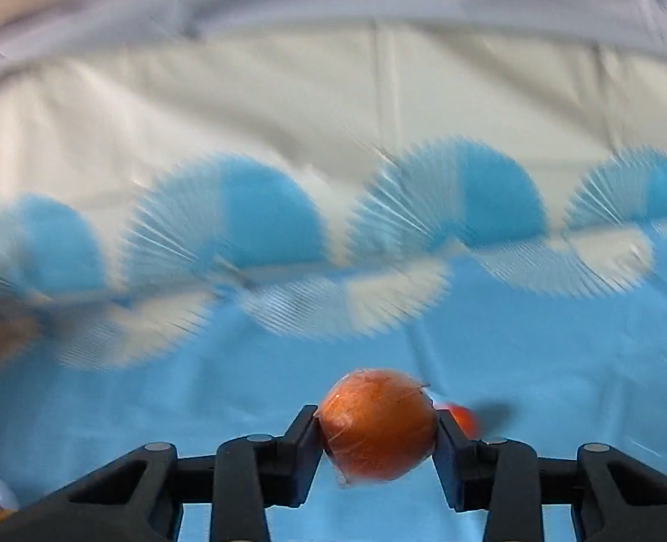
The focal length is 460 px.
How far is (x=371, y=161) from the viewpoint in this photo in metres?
0.571

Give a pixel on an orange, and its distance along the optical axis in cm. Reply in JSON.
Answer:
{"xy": [377, 433], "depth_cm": 12.0}

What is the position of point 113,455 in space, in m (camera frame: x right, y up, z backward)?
(-0.205, -0.162, -0.367)

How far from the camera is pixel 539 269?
53.4 cm

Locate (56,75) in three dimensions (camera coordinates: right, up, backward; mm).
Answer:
(-397, 282, -531)

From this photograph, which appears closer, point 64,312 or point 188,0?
point 188,0

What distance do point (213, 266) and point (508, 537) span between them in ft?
1.865

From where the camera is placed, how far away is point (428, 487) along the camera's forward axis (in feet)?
0.965

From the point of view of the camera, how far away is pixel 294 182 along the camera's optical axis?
573 mm

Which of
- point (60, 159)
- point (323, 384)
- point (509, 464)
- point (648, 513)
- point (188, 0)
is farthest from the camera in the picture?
point (60, 159)

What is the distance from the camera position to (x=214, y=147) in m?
0.562

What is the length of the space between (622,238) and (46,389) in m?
0.785

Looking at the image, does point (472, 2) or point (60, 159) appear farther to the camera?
point (60, 159)

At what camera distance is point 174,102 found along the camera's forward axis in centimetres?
54.9

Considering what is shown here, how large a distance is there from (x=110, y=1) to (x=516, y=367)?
0.689 meters

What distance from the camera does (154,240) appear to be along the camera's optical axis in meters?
0.583

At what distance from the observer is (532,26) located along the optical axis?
1.691 feet

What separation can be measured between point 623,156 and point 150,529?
70.3 cm
